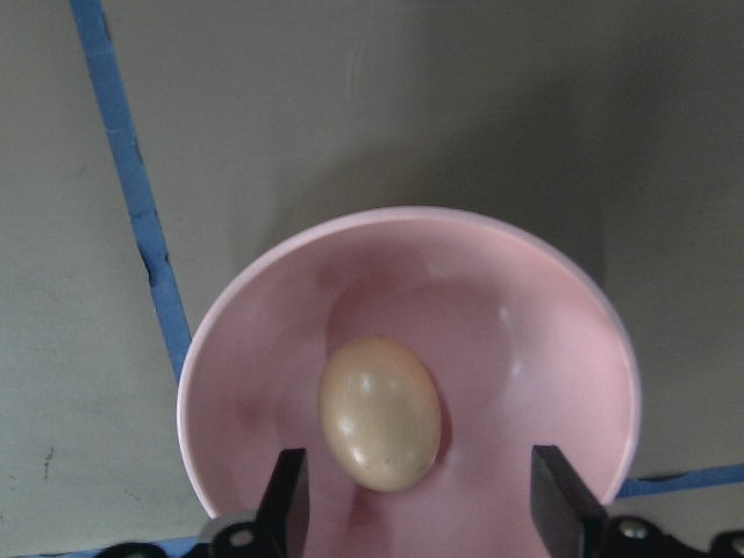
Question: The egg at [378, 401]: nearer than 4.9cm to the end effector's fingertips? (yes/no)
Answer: yes

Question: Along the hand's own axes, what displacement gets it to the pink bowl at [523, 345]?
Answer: right 4.0cm / up 3.1cm / forward 3.4cm

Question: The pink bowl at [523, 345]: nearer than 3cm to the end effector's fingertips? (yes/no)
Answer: no

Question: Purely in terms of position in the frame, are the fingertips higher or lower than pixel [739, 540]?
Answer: higher

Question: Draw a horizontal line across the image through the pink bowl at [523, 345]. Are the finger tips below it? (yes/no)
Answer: yes

